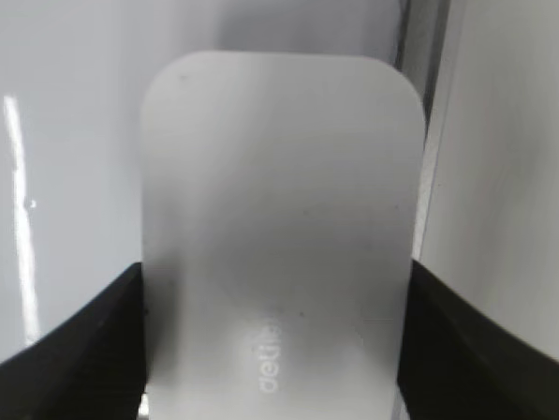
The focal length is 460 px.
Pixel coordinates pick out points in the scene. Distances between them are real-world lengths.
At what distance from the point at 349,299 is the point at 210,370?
0.118 ft

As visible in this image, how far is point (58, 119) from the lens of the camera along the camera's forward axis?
16.6 cm

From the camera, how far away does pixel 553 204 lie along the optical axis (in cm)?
16.9

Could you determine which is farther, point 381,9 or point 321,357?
point 381,9

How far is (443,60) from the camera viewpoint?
14.8 cm

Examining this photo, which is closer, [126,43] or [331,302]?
[331,302]

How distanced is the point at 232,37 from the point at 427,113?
7.0 cm

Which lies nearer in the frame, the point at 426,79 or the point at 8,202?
the point at 426,79

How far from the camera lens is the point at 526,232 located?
0.567ft

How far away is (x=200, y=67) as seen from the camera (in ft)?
0.31

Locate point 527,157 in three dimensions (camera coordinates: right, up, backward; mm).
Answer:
(88, 19, -164)

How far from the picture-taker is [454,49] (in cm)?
14.8

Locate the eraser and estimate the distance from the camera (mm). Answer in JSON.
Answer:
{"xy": [278, 220], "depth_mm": 101}

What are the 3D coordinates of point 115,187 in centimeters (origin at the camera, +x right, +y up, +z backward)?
(-6.1, 0.9, -17.2)

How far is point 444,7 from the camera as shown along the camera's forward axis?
142 mm

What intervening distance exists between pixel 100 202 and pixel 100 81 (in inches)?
1.78

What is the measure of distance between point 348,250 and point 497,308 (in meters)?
0.11

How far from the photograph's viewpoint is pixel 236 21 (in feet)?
0.49
